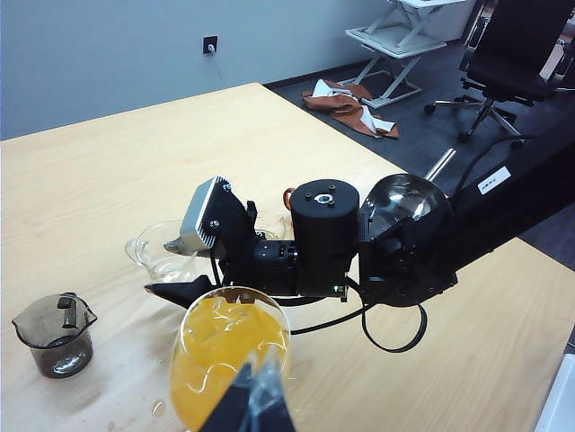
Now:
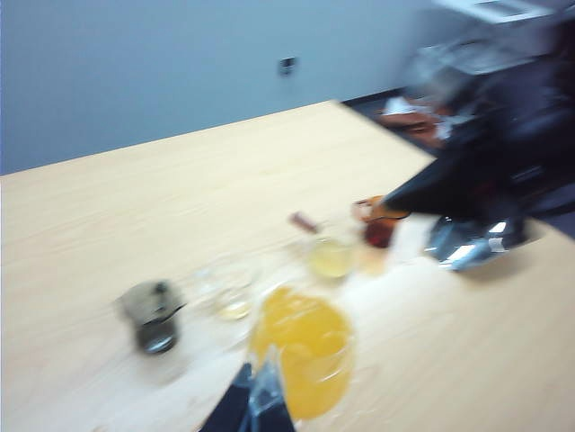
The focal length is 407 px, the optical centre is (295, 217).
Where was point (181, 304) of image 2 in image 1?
[95, 317]
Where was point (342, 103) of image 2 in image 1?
[269, 84]
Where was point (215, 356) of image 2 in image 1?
[137, 371]
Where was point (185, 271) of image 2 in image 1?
[98, 276]
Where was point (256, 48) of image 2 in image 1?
[174, 24]
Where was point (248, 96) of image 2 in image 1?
[168, 77]
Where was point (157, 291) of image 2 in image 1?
[63, 304]
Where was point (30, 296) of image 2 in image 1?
out of view
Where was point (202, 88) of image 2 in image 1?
[116, 67]
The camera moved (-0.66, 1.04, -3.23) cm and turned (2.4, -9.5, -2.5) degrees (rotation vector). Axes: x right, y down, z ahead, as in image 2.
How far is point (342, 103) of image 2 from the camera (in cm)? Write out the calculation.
Match in image 1: (269, 84)
Lens distortion: small
Without the rotation = (269, 84) rotated by (-2.4, 9.5, 2.5) degrees = (342, 103)
Disparity in x = 342 - 342 = 0 px, too small to triangulate
Depth ≈ 290.5 cm
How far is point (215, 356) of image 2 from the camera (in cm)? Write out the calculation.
Match in image 1: (137, 371)
Lens distortion: small
Without the rotation = (137, 371) rotated by (-2.4, 9.5, 2.5) degrees = (202, 377)
Disparity in y = 377 - 356 = 21 px
Pixels from centre = 377 - 217 = 160 px
Depth = (focal length · move down - pixels from centre · move ahead) / disparity = (407 · 1.04 - 160 · (-3.23)) / 21 = (423.28 - (-516.8)) / 21 = 940.08 / 21 = 44.8 cm
